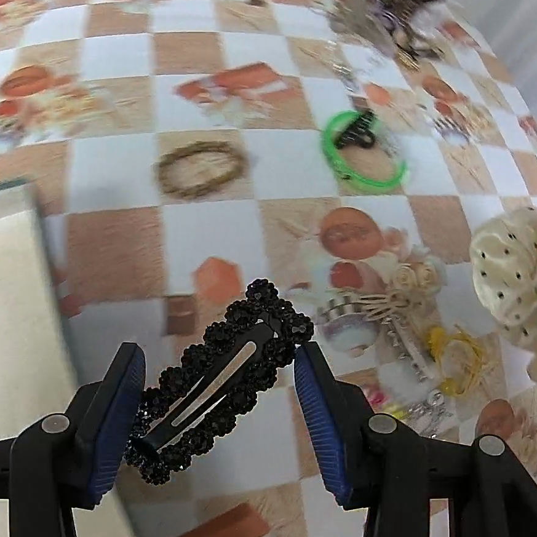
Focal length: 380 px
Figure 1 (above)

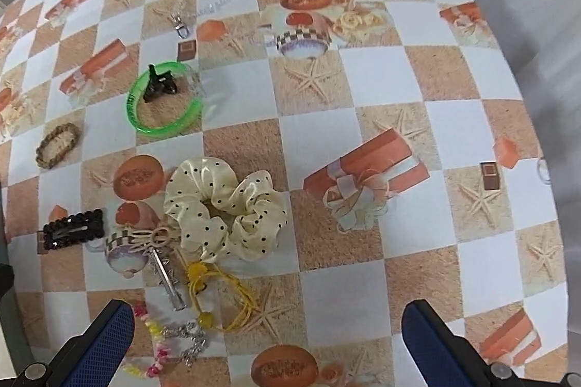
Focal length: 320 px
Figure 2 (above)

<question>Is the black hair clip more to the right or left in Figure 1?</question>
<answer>left</answer>
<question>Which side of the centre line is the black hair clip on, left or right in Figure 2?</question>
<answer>left</answer>
